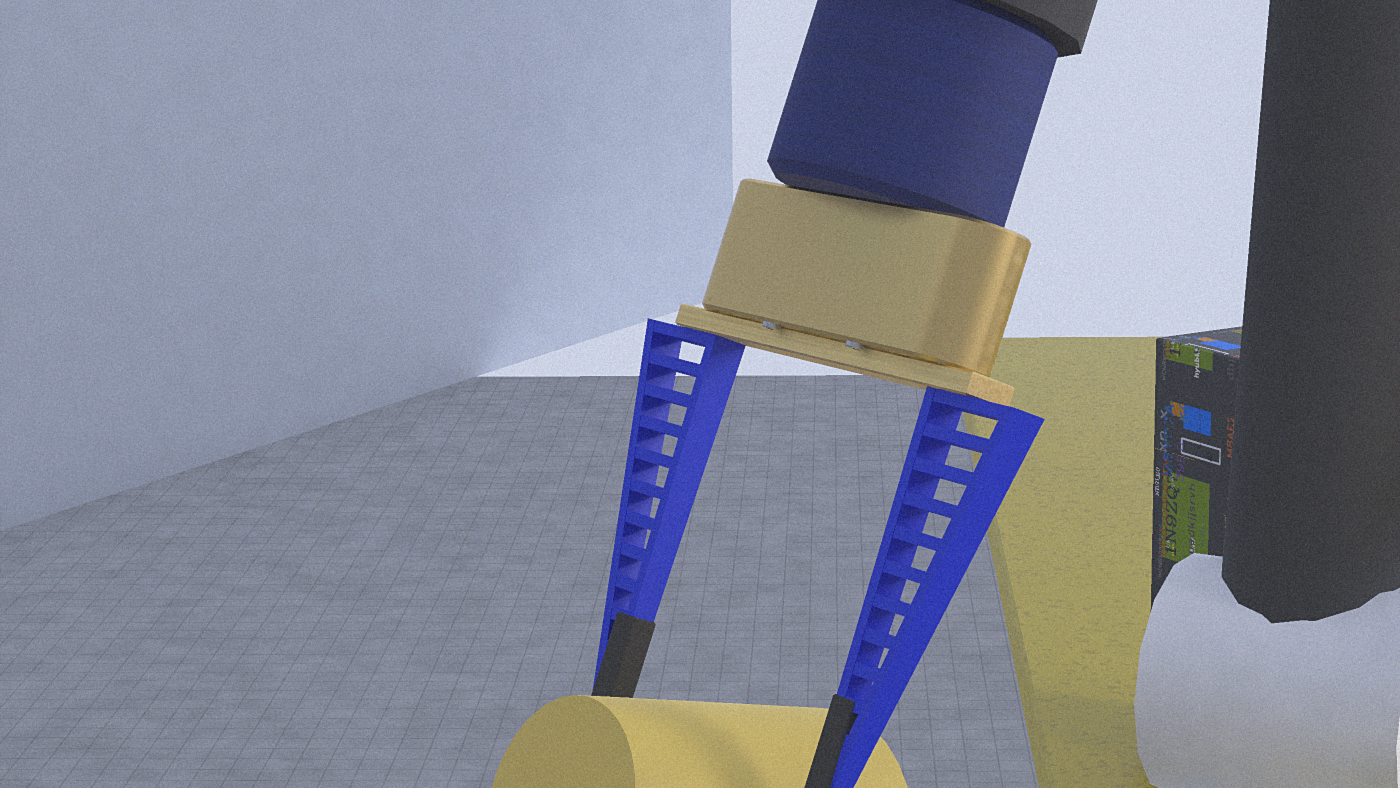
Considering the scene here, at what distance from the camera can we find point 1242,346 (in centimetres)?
115.4

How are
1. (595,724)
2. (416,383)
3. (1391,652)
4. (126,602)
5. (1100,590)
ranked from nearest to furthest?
(595,724) → (1391,652) → (1100,590) → (126,602) → (416,383)

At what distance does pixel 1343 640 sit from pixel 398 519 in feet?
11.428

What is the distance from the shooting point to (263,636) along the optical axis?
3.930 m

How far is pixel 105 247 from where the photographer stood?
182.51 inches

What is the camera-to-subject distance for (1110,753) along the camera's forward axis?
1.391m

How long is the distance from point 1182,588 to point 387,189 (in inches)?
165.32

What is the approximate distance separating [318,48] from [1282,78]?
405.1 cm

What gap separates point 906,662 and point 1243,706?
45.4 centimetres

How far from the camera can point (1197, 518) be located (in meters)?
1.345

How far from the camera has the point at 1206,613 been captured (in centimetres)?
114.8

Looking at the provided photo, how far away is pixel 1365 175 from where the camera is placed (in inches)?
43.90

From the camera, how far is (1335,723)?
1.111 meters

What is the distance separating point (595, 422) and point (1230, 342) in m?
3.853

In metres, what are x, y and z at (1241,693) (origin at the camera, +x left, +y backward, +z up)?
(-0.209, -1.131, -0.115)

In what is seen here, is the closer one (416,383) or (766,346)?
(766,346)

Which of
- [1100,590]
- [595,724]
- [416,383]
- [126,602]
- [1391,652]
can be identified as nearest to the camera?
[595,724]

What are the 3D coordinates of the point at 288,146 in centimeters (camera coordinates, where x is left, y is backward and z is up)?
(70.3, -501.1, 42.3)

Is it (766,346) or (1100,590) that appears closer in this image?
(766,346)

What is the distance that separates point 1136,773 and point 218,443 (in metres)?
3.704

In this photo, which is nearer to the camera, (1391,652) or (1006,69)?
(1006,69)

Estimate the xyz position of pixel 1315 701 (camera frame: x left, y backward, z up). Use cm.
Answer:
(-23.4, -111.6, -11.7)

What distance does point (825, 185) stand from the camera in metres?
0.746
